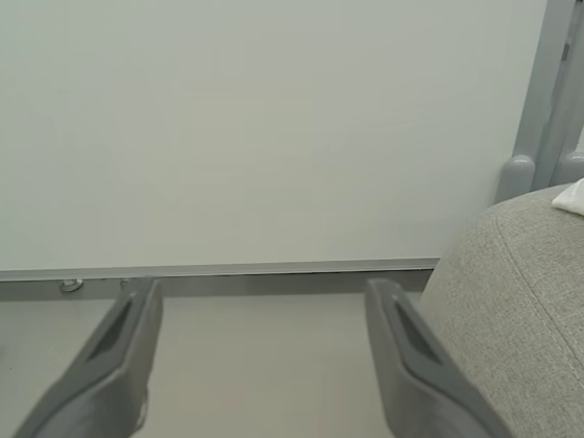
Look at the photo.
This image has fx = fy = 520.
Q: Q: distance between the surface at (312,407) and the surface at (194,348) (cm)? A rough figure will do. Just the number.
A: 19
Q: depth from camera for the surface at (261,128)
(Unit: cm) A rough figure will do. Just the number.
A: 64
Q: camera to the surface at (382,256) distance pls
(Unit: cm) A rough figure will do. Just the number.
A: 75
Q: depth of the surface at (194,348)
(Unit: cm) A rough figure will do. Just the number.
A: 71
